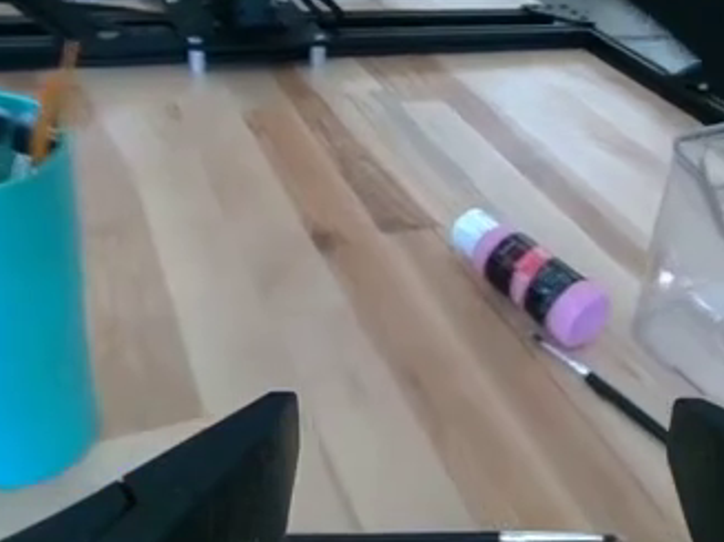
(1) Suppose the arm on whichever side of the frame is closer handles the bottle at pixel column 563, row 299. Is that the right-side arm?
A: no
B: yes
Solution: B
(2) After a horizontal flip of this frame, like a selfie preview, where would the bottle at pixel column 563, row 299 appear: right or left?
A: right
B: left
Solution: B
